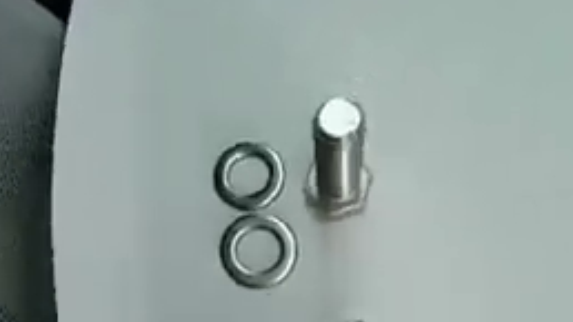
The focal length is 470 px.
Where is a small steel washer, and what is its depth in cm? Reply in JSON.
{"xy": [245, 152], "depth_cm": 23.8}
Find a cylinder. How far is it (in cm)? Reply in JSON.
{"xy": [338, 129], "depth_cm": 16.7}
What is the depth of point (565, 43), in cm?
27.5
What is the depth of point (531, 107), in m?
0.251
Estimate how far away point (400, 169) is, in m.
0.234
